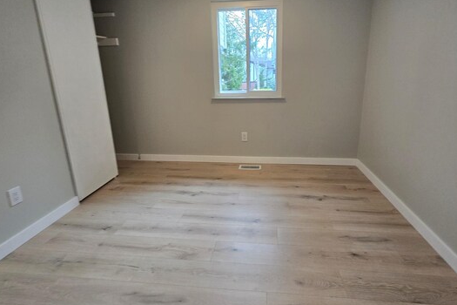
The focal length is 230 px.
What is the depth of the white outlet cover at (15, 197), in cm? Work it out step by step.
Opposite edges: (13, 187), (17, 204)
True size ≈ 12.7 cm
Apparent size = sqrt((17 - 13)^2 + (204 - 187)^2) = 17 px
Distance from the camera = focal length * true size / apparent size = 230 * 12.7 / 17 = 171.8 cm
